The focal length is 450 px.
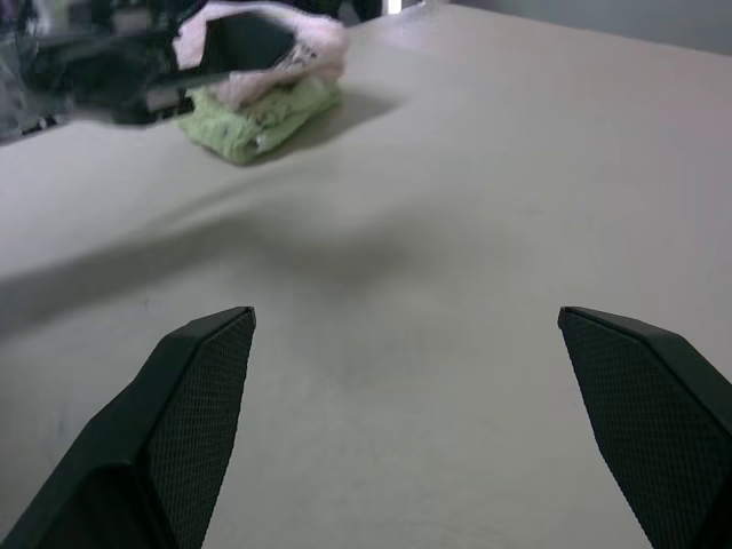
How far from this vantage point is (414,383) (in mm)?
225

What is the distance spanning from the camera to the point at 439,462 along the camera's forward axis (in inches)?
7.64

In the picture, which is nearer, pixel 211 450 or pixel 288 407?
pixel 211 450

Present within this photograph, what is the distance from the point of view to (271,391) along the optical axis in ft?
0.759

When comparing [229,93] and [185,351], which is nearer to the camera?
[185,351]

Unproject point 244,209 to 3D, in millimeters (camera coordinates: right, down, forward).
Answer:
(-94, -53, 361)

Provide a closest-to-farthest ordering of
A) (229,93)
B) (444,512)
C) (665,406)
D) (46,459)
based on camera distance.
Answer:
(665,406), (444,512), (46,459), (229,93)

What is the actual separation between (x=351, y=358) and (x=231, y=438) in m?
0.156

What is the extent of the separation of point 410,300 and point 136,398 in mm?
211

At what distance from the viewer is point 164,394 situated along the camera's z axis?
0.064 m

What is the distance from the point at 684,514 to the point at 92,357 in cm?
29.5

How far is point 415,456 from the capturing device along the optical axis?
0.198 meters

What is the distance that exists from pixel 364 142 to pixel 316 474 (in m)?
0.310

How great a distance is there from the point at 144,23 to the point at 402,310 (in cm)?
19.8

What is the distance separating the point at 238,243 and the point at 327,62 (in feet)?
0.733

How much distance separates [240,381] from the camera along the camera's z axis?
9.4 cm

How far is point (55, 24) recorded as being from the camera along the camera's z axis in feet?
0.693

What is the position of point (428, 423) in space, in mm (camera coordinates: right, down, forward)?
(31, 68, 208)

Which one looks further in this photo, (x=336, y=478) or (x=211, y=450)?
(x=336, y=478)

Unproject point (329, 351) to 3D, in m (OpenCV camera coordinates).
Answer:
(-0.017, 0.041, 0.245)

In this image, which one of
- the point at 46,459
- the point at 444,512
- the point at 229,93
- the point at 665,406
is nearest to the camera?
the point at 665,406

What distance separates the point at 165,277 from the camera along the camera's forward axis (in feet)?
1.025

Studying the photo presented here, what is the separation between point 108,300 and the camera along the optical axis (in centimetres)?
30.6
